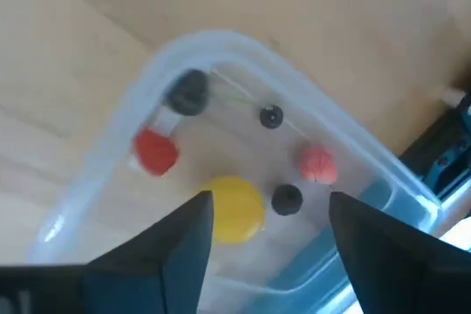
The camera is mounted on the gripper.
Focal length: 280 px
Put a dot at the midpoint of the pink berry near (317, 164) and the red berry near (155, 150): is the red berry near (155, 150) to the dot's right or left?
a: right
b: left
b
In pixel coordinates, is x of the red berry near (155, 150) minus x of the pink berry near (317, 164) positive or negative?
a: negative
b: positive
a
